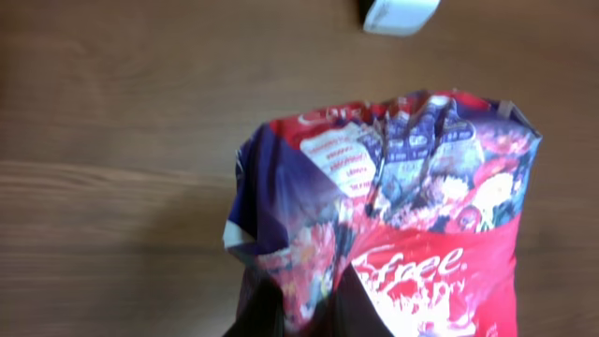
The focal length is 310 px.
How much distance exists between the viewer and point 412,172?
0.09 m

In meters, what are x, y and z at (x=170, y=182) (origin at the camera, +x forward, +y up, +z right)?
(0.309, -0.013, -0.132)

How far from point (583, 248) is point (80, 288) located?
681mm

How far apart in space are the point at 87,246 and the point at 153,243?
5.6cm

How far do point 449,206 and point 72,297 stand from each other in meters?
0.32

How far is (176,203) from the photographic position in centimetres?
30.7

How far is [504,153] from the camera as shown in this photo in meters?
0.10

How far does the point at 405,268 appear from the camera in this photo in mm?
93

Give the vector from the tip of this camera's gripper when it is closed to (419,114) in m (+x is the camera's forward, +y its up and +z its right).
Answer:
(0.002, 0.051, 0.039)

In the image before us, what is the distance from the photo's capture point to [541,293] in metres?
0.44

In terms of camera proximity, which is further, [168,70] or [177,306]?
[168,70]

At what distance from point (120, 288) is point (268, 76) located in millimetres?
268

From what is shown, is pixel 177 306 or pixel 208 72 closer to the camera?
pixel 177 306

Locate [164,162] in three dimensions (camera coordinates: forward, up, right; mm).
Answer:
(310, 7, -139)

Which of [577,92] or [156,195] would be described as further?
[577,92]

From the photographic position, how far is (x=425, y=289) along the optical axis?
0.10 m

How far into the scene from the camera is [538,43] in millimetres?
522

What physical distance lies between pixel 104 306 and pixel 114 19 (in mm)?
286

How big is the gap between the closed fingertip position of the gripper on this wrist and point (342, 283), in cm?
2.7

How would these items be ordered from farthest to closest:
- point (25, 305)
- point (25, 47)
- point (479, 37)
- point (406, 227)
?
point (479, 37) > point (25, 47) > point (25, 305) > point (406, 227)

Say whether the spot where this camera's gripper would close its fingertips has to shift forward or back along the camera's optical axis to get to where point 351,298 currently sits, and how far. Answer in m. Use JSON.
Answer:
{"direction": "back", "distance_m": 0.026}

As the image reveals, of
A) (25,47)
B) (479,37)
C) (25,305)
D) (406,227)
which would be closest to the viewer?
(406,227)

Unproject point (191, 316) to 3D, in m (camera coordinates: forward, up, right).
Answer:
(0.296, -0.145, -0.107)

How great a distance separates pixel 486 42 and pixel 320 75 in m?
0.30

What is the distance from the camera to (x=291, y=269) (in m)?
0.07

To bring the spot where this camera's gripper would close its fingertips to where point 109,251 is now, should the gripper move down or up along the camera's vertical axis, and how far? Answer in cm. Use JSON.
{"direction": "down", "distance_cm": 4.4}

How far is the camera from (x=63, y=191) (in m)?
0.28
